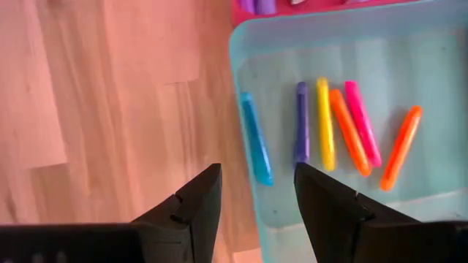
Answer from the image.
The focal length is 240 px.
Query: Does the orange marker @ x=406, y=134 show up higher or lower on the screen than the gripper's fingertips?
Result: Higher
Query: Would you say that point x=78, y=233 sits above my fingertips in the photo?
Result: No
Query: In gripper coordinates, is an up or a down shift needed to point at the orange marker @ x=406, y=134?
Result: Down
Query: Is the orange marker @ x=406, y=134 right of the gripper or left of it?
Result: Right
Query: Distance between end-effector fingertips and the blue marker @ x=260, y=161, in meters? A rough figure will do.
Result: 0.11 m
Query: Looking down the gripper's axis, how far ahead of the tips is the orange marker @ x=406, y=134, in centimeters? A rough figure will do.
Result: 12 cm
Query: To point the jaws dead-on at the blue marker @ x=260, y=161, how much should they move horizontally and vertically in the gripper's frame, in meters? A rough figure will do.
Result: Right by 0.01 m, down by 0.05 m
